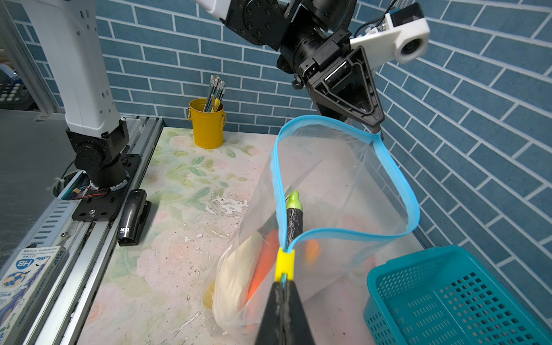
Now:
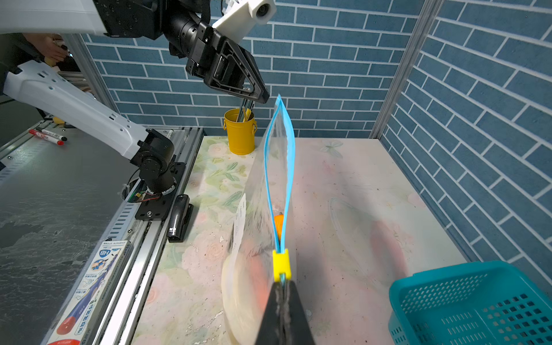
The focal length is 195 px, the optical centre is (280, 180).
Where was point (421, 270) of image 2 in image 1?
[390, 258]
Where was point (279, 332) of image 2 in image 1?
on the gripper
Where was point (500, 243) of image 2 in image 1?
[451, 231]
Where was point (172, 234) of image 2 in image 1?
[125, 235]
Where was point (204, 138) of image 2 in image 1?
[165, 129]
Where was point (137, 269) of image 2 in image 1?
[74, 281]
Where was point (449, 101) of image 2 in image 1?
[407, 105]
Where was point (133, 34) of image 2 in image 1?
moved
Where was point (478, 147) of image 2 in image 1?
[432, 146]
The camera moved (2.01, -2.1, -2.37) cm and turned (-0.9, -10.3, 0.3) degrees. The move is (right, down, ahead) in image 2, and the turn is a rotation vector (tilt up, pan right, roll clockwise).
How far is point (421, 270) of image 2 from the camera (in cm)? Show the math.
Match in image 1: (390, 258)
Lens distortion: small, but non-square pixels can throw off triangulation
Depth by eye ~ 44.4 cm
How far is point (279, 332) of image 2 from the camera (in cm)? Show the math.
Match in image 1: it moves with the camera, so can't triangulate
Depth by eye ~ 6.5 cm
